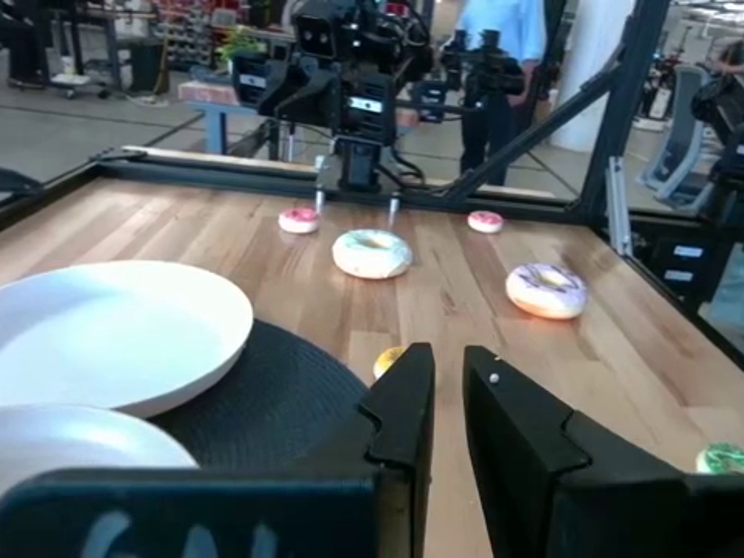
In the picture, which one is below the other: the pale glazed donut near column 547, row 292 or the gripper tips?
the gripper tips
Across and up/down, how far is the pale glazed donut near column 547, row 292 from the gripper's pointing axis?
122 millimetres to the right, 120 millimetres down
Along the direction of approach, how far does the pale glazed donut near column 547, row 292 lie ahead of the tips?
~364 millimetres
